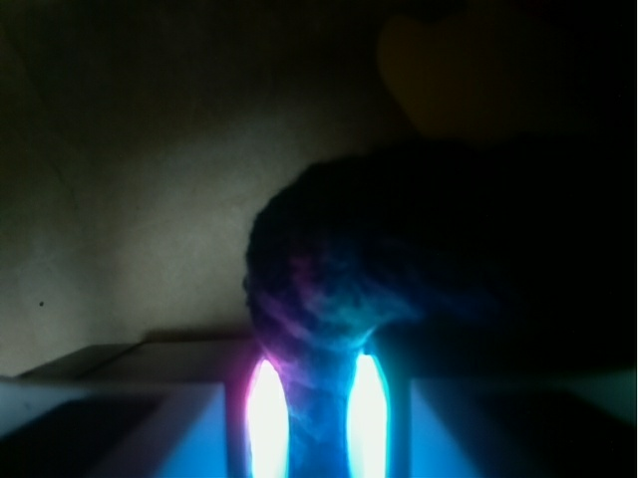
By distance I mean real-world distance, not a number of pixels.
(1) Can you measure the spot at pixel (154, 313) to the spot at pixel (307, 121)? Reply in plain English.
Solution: Around 50 mm.
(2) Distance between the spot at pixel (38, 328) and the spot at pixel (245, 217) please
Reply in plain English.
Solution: 55 mm
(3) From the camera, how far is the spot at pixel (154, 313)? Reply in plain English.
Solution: The depth is 69 mm.
